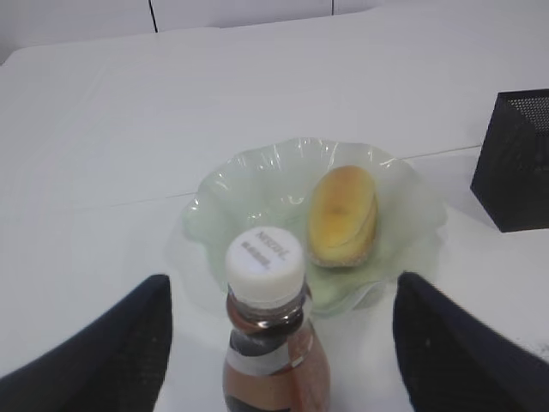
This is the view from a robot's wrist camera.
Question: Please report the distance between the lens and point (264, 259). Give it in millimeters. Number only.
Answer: 165

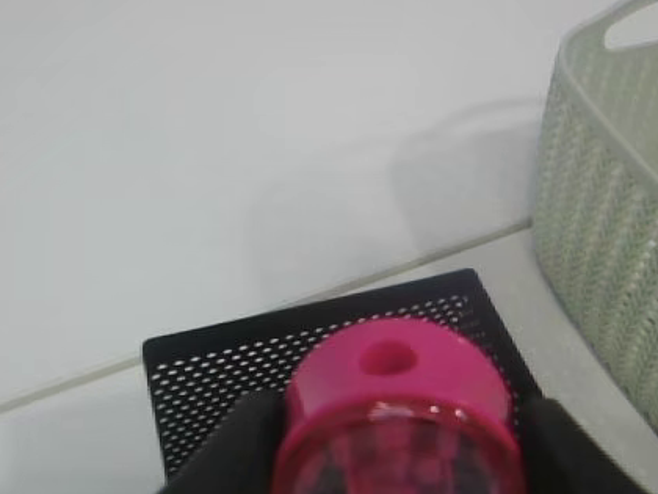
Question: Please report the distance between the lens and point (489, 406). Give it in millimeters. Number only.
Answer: 100

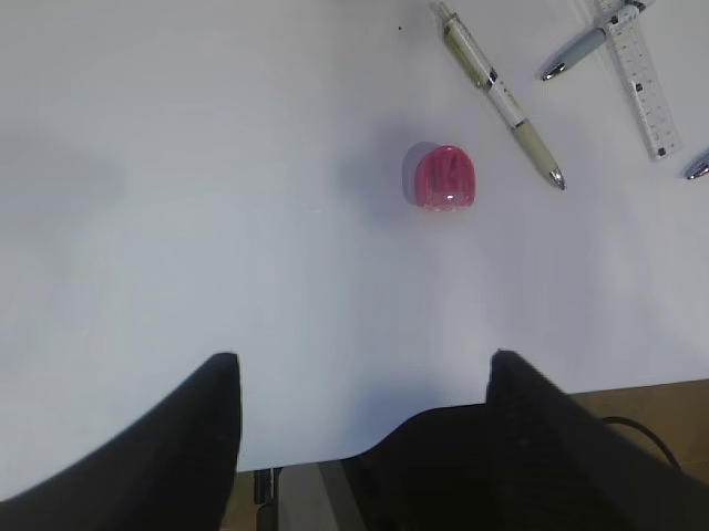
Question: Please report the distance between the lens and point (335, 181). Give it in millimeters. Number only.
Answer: 348

